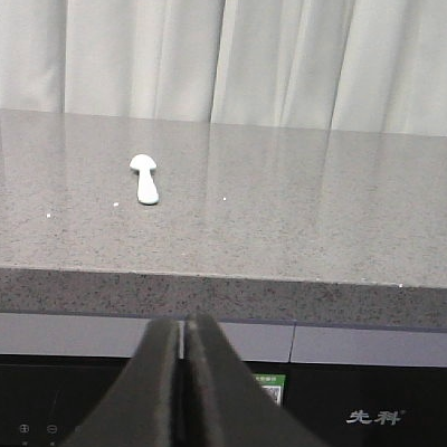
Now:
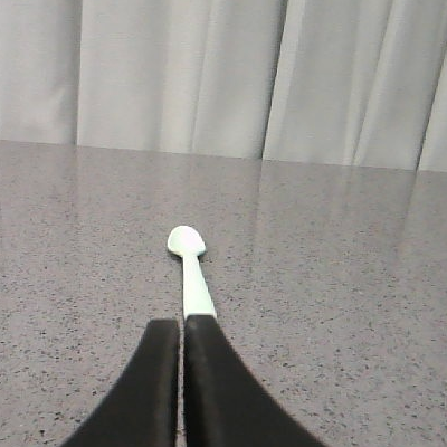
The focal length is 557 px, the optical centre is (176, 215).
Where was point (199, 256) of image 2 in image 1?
[151, 170]
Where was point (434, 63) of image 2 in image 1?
[339, 47]
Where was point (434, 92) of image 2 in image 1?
[340, 69]
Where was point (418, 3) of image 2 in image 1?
[323, 1]
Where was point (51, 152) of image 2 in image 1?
[45, 118]
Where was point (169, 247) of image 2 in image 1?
[131, 166]
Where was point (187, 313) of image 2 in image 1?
[139, 198]
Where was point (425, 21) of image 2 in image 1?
[330, 15]
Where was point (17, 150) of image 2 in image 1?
[18, 116]
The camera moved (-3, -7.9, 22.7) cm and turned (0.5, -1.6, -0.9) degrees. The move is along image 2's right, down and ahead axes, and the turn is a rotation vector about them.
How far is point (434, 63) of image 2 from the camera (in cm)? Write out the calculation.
In image 1: (339, 47)
Lens distortion: small
Corrected for the turn = (339, 47) rotated by (-0.5, 1.6, 0.9) degrees = (358, 54)
Parallax in x = 358 - 434 = -76 px
Pixels from centre = 358 - 176 = 182 px
Depth = (focal length · move right - pixels from centre · move ahead) / parallax = (557 · (-3) - 182 · 22.7) / (-76) = (-1671 - 4131.4) / (-76) = -5802.4 / (-76) = 76.3 cm
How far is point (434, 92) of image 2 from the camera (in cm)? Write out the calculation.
In image 1: (340, 69)
Lens distortion: small
Corrected for the turn = (340, 69) rotated by (-0.5, 1.6, 0.9) degrees = (359, 76)
Parallax in x = 359 - 434 = -75 px
Pixels from centre = 359 - 176 = 183 px
Depth = (focal length · move right - pixels from centre · move ahead) / parallax = (557 · (-3) - 183 · 22.7) / (-75) = (-1671 - 4154.1) / (-75) = -5825.1 / (-75) = 77.7 cm
